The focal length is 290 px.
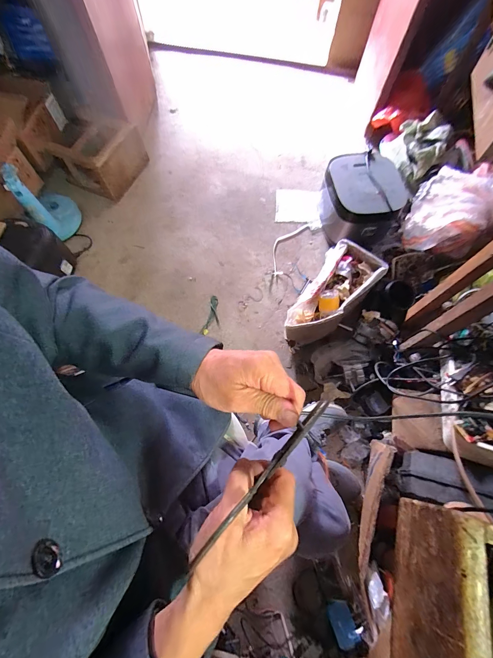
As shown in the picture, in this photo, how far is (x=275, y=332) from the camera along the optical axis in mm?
1081

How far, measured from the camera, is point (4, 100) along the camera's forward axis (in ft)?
3.23

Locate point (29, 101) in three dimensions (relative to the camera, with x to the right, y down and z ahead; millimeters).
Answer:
(-770, -805, 1028)

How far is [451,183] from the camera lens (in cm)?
100.0

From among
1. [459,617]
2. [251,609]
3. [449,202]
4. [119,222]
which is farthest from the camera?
[119,222]

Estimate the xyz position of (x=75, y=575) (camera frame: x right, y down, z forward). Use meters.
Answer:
(-0.129, 0.186, 0.219)

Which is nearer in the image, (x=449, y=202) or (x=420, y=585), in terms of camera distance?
(x=420, y=585)

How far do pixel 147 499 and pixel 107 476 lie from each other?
10.0 centimetres

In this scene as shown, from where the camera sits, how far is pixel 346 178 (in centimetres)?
108.4

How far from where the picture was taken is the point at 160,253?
1185 millimetres

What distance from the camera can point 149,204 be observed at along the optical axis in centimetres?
127.6

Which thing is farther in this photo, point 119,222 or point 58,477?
point 119,222

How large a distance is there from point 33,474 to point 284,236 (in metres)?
1.20

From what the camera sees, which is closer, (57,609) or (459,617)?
(57,609)

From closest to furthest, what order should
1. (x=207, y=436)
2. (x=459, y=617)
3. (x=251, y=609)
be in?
(x=459, y=617) < (x=207, y=436) < (x=251, y=609)

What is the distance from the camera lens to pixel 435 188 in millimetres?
1015

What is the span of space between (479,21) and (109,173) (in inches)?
64.94

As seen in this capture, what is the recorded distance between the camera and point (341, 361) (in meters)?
0.98

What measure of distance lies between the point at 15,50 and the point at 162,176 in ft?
2.18

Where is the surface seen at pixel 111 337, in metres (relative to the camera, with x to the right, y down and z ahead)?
(-0.146, 0.009, 0.315)

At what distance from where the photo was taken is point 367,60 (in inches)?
63.11

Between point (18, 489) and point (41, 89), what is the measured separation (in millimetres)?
1424

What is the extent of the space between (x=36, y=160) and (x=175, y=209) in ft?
1.75
